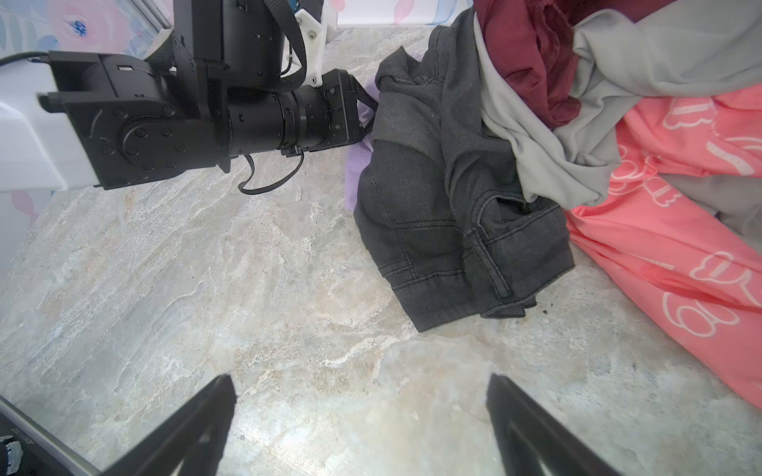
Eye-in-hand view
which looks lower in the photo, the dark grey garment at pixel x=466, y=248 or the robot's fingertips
The robot's fingertips are lower in the photo.
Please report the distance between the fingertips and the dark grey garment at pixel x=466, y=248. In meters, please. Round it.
About 0.18 m straight-line.
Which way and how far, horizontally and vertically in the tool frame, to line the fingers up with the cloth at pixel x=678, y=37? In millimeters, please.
To line the gripper up with the cloth at pixel x=678, y=37 in its own frame, it should move 213 mm right and 119 mm up.
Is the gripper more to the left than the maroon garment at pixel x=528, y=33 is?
Yes.
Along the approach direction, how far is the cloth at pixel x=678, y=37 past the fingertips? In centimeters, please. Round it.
15 cm from the fingertips.
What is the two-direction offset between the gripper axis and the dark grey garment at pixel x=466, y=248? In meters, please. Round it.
Aligning the claw with the dark grey garment at pixel x=466, y=248 in the gripper's frame takes 0.10 m right and 0.03 m down.
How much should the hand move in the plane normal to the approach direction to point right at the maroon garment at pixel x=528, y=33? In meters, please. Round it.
The sideways and vertical offset from the gripper's axis to the maroon garment at pixel x=528, y=33 is 0.14 m right and 0.13 m up.
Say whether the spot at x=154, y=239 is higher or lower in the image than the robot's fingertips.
In the image, the spot at x=154, y=239 appears higher than the robot's fingertips.
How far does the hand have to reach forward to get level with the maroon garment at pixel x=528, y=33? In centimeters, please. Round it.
About 21 cm along the axis.
